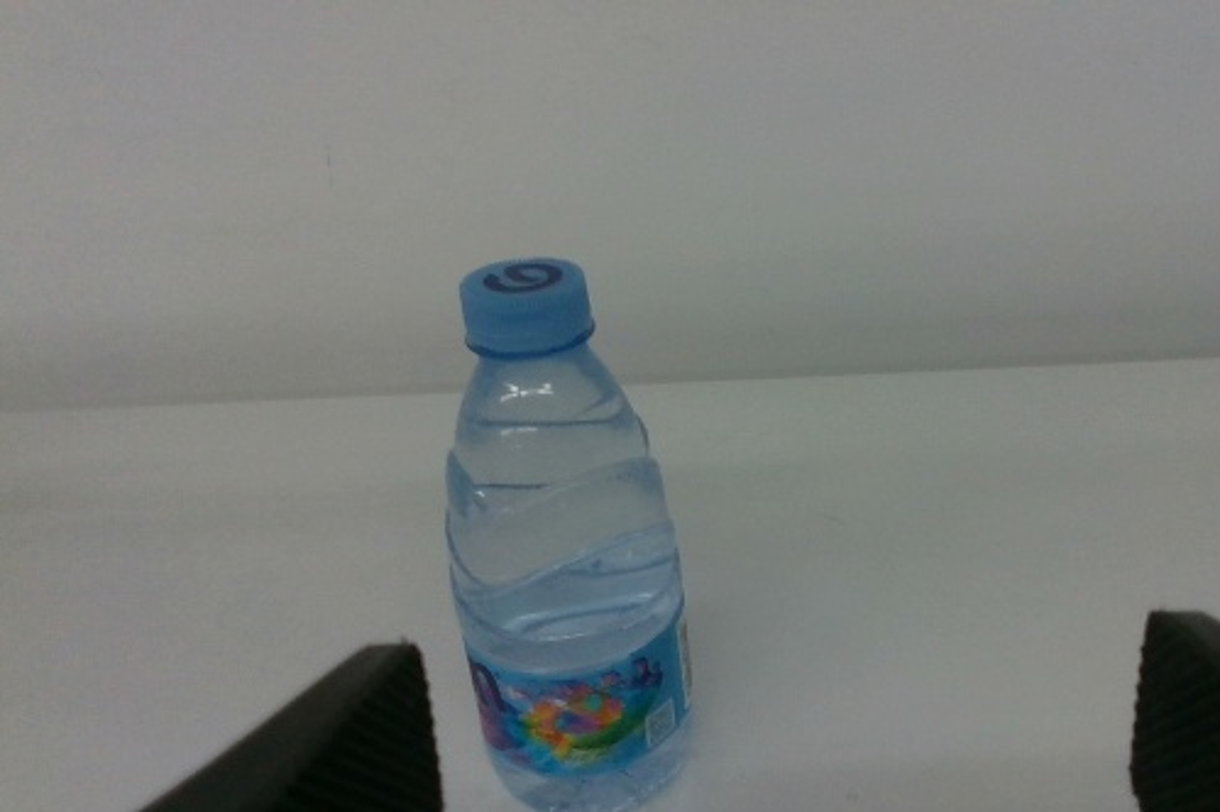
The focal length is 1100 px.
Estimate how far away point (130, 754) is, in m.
0.361
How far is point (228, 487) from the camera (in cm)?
51.4
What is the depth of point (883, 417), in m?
0.550
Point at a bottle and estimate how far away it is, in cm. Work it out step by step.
Location: (568, 600)
Opposite edges: (513, 263), (605, 811)
Size in the image = √((605 − 513)² + (811 − 263)²) = 556 px
Physical size ≈ 16.0 cm
Depth = focal length × physical size / size in the image = 1100 × 16.0 / 556 = 31.7 cm
